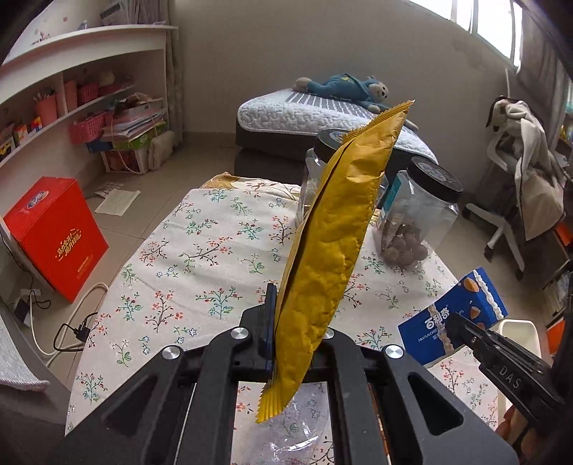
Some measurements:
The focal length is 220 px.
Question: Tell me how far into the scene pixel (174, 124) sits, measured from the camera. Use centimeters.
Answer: 98.9 centimeters

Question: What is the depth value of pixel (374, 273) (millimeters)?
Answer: 309 millimeters

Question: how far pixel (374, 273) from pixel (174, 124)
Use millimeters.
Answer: 1195 millimeters

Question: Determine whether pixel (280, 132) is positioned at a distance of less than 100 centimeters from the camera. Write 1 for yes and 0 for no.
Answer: 1

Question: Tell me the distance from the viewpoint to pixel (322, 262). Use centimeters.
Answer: 6.4 centimeters

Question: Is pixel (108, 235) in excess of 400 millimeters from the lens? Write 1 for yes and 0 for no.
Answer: 1

